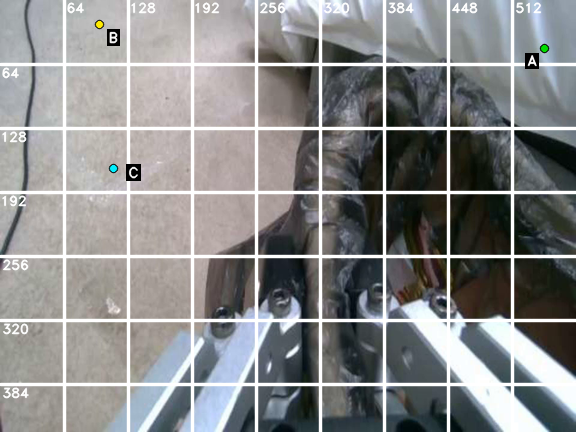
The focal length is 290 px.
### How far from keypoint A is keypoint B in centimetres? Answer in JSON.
{"estimate_cm": 103.3}

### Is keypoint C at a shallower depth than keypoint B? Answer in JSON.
{"estimate": true}

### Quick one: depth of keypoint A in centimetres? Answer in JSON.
{"estimate_cm": 48.6}

